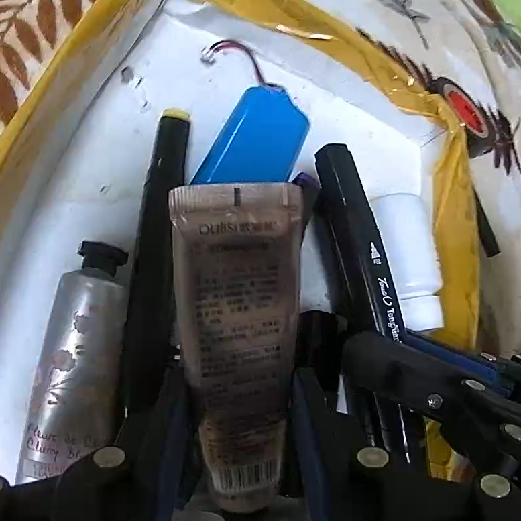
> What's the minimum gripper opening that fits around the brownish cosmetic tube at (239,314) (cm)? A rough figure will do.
3 centimetres
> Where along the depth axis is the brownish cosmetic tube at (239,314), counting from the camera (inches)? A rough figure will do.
4 inches
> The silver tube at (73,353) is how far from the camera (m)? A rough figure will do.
0.12 metres
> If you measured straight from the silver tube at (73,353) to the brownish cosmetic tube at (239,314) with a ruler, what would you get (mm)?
57 millimetres
